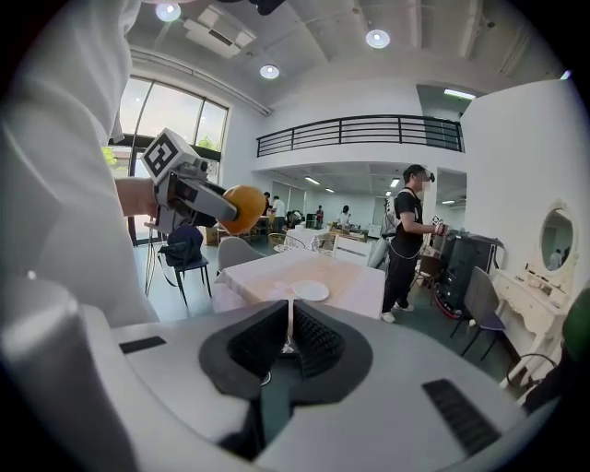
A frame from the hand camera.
the spot at (330, 121) range from camera: 327cm
distance camera to the spot at (230, 259): 112cm
the spot at (310, 162) depth (from camera): 372cm
distance from camera to the spot at (314, 150): 361cm
